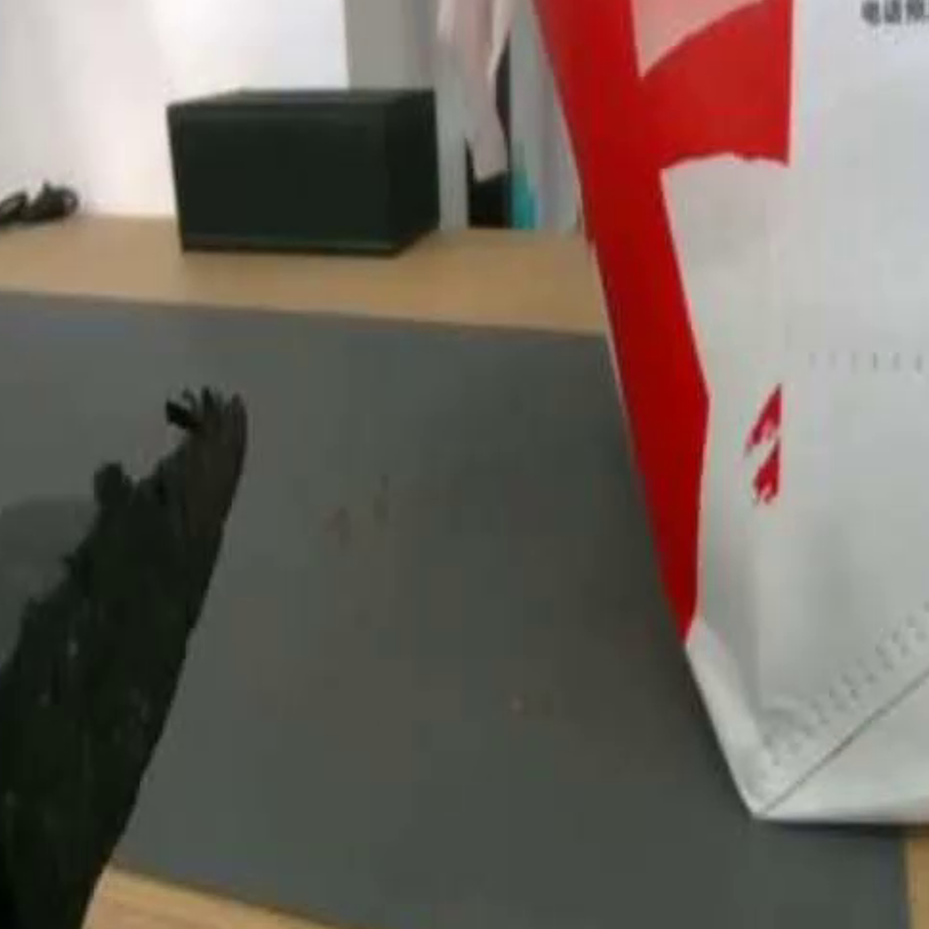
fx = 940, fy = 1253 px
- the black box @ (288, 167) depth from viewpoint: 785 mm
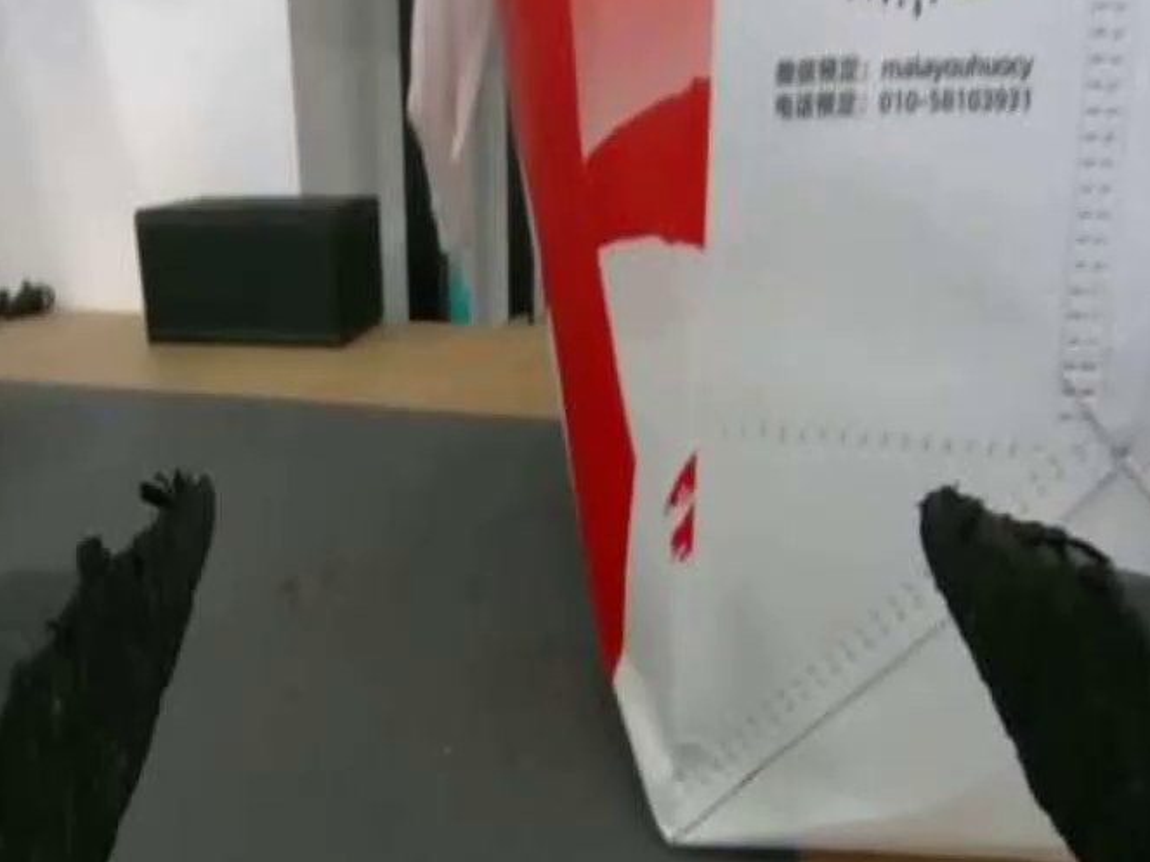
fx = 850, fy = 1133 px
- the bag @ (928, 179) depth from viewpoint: 210 mm
